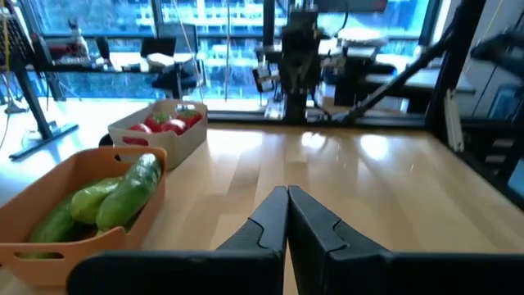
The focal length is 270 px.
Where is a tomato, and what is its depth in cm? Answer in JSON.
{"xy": [173, 125], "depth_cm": 54.8}
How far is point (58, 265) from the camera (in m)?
0.264
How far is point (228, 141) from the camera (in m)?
0.633
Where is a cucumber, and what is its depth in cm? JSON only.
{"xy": [124, 201], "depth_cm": 29.8}
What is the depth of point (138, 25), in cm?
305.1
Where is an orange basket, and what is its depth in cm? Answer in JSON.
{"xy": [93, 165], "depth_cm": 42.4}
